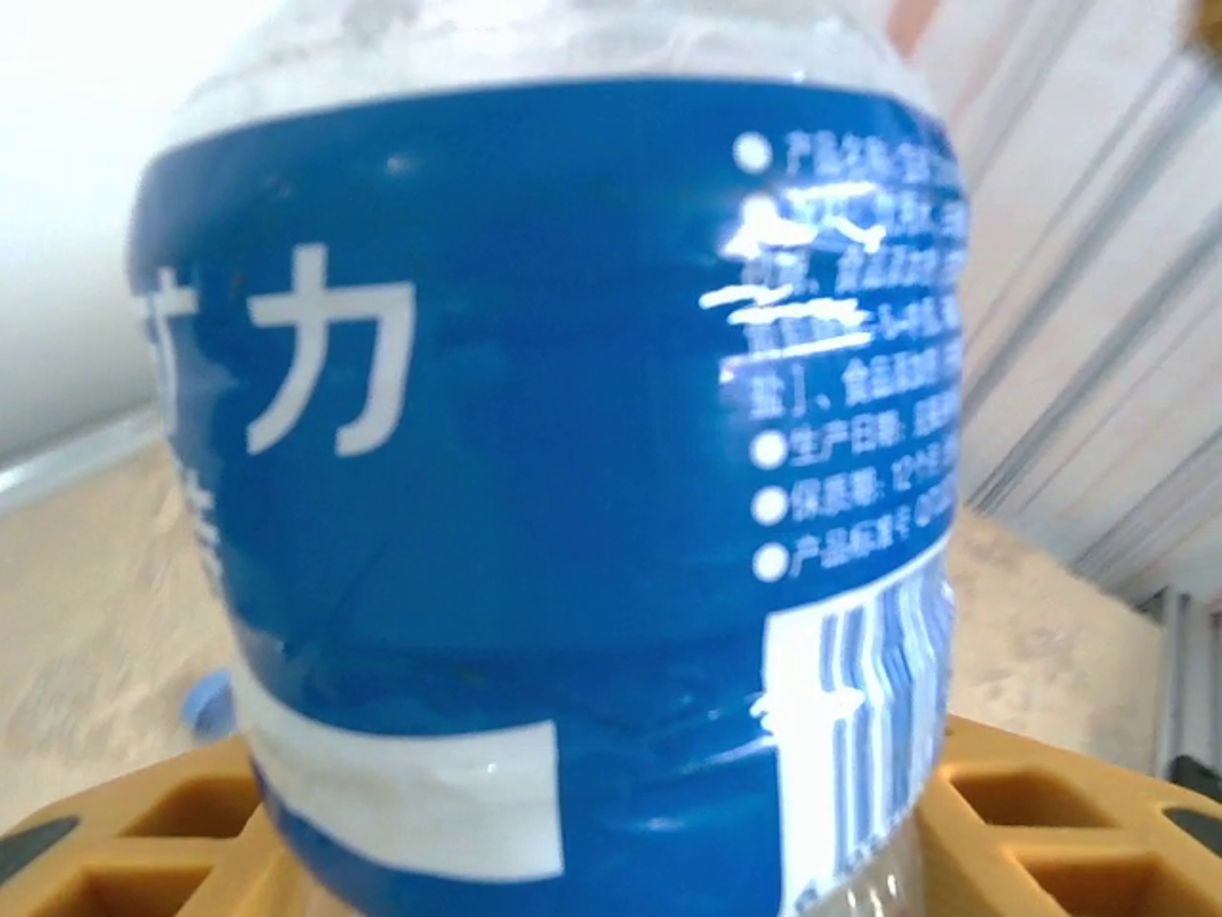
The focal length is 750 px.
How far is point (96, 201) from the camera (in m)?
0.508
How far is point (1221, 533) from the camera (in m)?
0.672
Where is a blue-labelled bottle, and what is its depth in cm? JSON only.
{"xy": [554, 314], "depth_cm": 4.9}
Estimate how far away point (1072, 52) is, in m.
0.582
